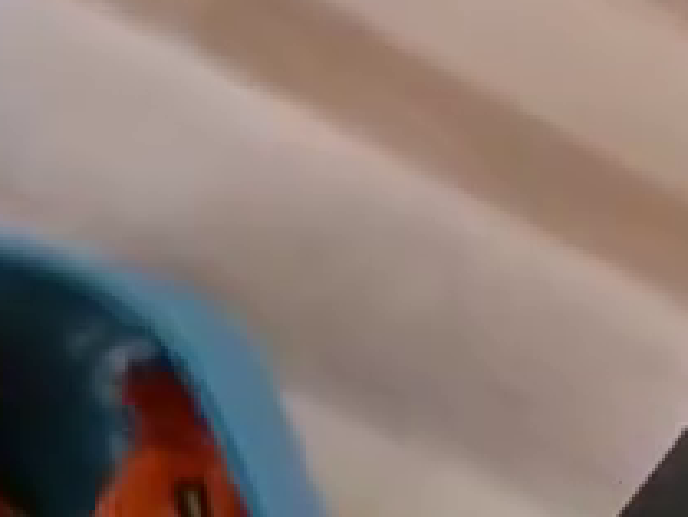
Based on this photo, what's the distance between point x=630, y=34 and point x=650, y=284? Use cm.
Approximately 4.4 centimeters.
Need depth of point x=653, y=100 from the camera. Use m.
It's 0.184 meters away.
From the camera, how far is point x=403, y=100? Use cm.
Its depth is about 19.1 centimeters.
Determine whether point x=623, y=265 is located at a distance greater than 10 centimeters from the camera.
yes
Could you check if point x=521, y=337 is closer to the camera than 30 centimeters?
yes
